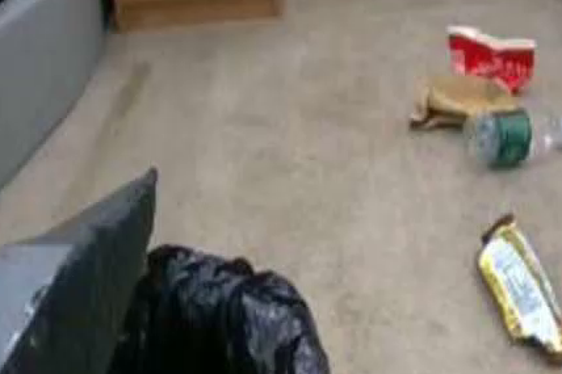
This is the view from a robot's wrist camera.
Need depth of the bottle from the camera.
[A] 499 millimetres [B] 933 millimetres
B
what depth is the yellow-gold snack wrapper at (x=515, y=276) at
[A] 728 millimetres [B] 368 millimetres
A
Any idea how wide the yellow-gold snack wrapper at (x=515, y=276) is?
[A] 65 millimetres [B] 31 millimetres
A
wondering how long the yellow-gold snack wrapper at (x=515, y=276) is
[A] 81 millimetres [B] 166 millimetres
B
